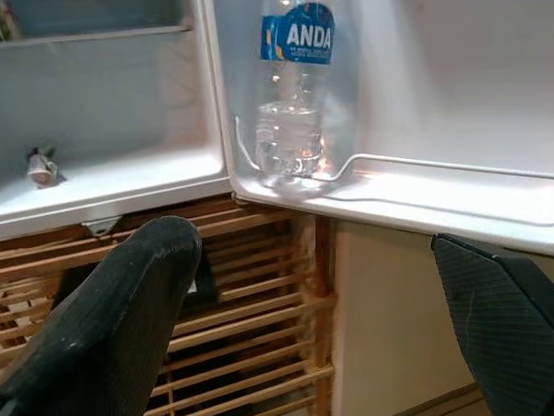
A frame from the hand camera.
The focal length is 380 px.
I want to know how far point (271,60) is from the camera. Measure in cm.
It's roughly 31 cm from the lens.

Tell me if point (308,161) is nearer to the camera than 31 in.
Yep.

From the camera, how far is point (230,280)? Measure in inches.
Roughly 26 in.

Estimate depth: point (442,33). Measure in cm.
Somewhere near 30 cm.

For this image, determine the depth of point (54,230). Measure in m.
Roughly 0.49 m from the viewpoint.

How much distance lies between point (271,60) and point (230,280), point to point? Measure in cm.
Best guess: 44 cm.

